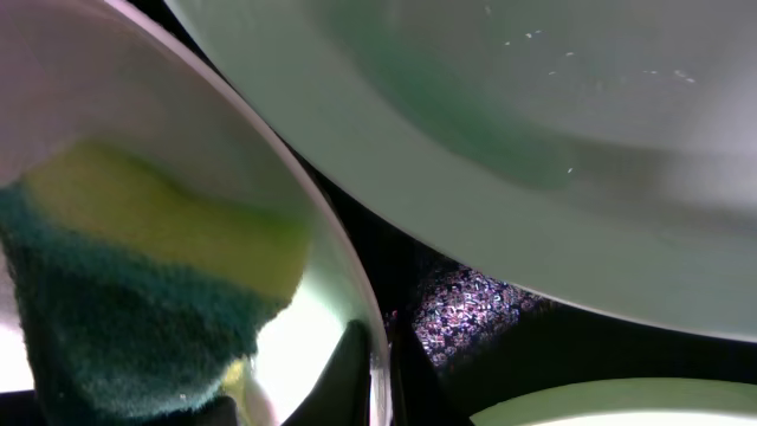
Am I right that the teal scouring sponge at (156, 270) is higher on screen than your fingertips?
Yes

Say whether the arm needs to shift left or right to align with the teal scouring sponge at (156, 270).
Left

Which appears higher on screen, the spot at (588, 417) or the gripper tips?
The gripper tips

